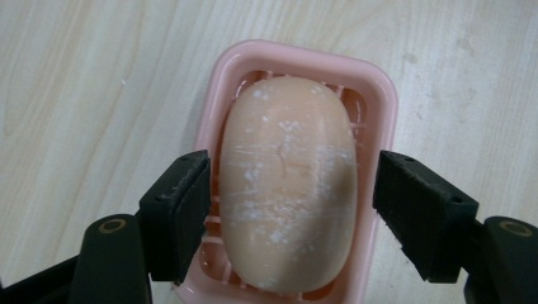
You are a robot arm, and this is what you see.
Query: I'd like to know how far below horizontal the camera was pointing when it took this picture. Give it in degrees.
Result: 86
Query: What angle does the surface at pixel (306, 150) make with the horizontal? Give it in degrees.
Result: 2
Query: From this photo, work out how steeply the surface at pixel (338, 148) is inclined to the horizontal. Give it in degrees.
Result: 24
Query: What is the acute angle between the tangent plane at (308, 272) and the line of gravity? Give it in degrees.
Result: 68
